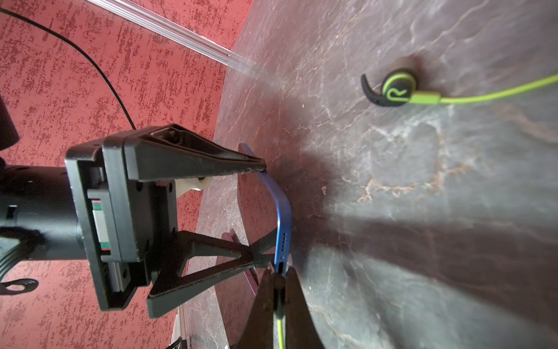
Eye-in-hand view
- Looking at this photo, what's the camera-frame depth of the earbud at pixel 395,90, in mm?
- 83 mm.
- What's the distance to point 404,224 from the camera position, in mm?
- 84 mm.
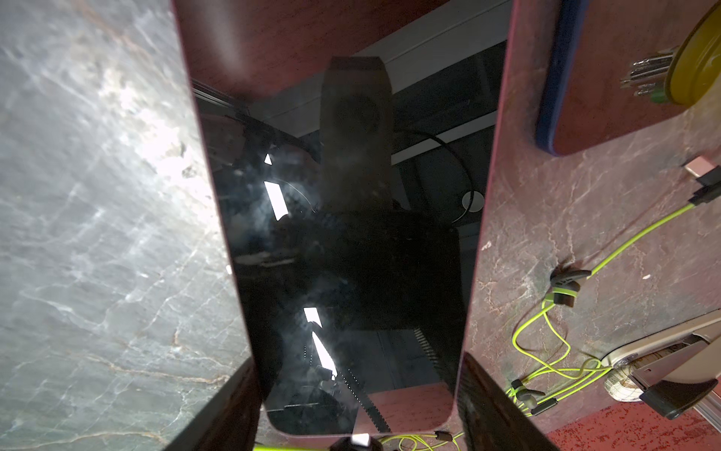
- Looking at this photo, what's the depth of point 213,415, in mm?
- 67 mm.
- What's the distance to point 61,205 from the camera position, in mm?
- 75 mm.
